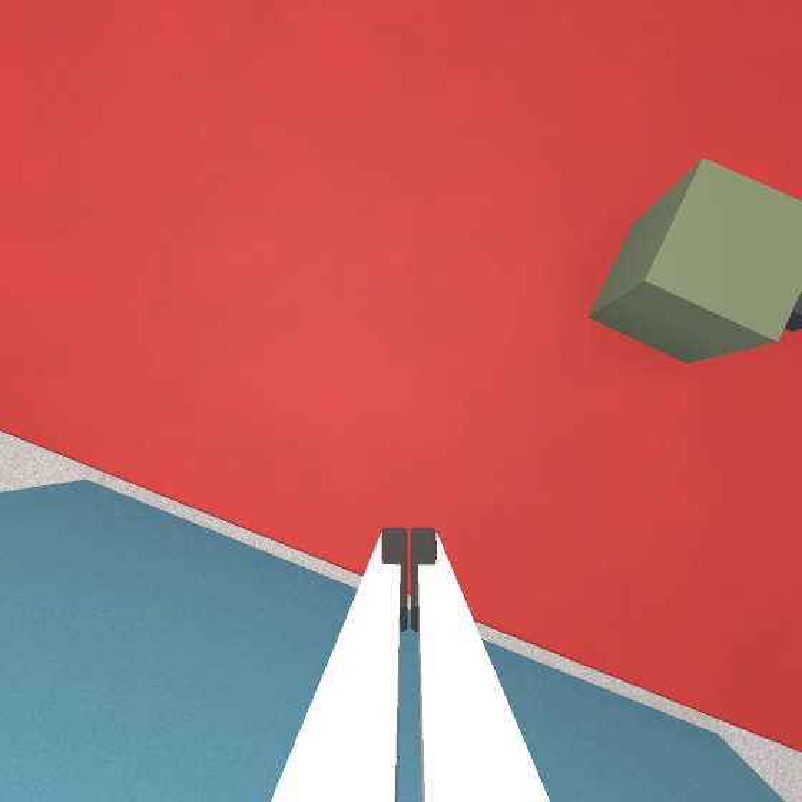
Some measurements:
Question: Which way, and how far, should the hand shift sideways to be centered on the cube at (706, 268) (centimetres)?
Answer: Right by 12.7 cm.

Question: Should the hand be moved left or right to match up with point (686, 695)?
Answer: Right.

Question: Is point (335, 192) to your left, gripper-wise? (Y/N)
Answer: Y.

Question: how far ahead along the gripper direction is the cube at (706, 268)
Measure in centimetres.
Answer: 8.7 cm.

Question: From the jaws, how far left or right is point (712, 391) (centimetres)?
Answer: Right by 16.9 cm.

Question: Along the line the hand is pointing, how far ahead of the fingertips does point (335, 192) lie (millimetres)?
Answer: 177 mm.

